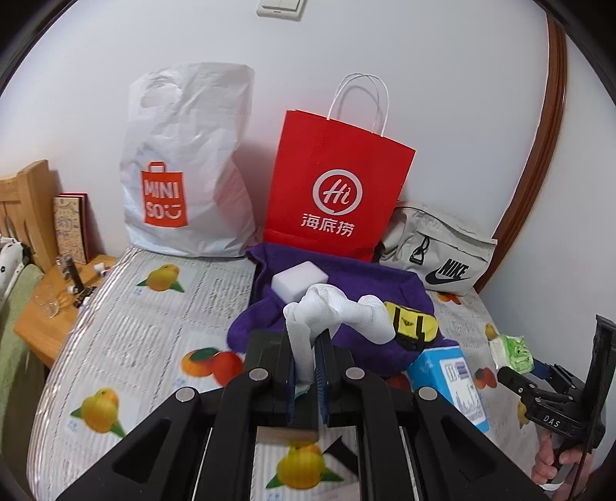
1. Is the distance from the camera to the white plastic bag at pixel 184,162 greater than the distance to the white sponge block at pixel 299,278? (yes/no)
No
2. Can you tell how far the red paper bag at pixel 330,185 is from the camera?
Approximately 38.1 centimetres
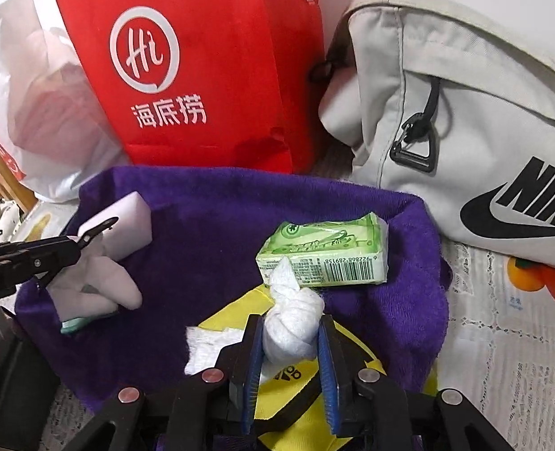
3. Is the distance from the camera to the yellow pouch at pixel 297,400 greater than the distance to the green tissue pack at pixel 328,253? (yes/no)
No
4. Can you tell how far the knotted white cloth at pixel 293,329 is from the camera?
Approximately 10.8 centimetres
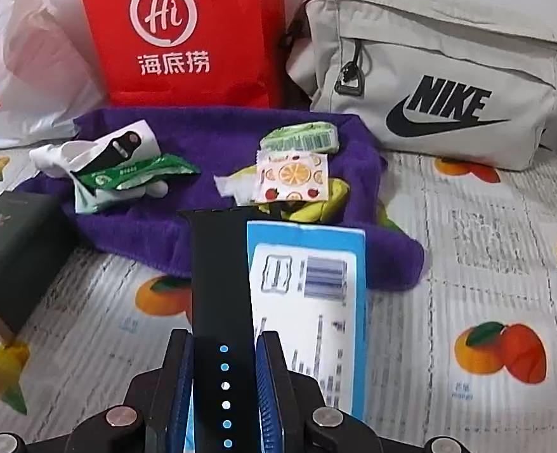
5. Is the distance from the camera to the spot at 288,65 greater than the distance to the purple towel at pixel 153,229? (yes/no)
Yes
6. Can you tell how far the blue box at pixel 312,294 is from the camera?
Approximately 22.1 centimetres
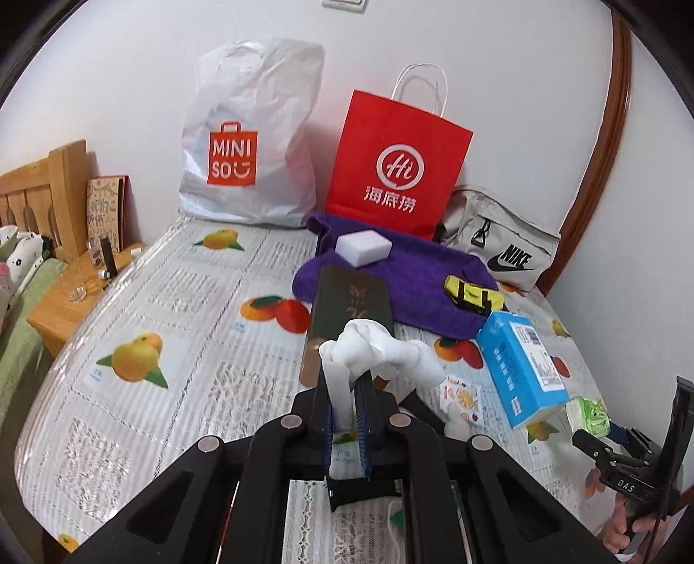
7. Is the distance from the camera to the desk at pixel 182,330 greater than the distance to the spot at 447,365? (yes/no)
No
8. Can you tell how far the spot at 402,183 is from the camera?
Approximately 44.3 centimetres
